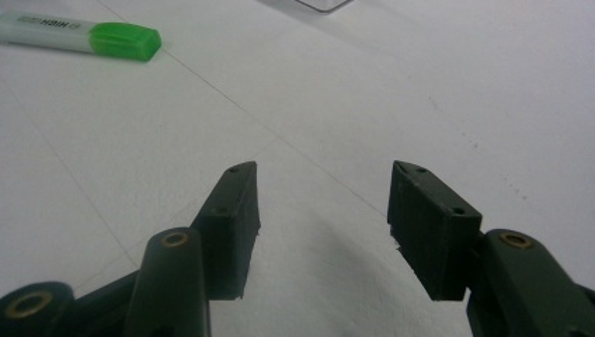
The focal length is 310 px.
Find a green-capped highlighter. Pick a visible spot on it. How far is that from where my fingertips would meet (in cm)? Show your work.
Where the fingertips would meet: at (321, 186), depth ~ 11.2 cm
Green-capped highlighter: at (122, 40), depth ~ 20.2 cm
Ahead = object depth - fingertip depth = 20.2 - 11.2 = 9.0 cm
Right of the fingertips ~ -12.5 cm
Down from the fingertips ~ -9.2 cm
Total distance = sqrt(ahead**2 + right**2 + down**2) = sqrt(9.0**2 + (-12.5)**2 + (-9.2)**2) = 17.9 cm
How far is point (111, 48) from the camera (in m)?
0.206
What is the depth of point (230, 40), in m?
0.227
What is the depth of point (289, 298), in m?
0.123
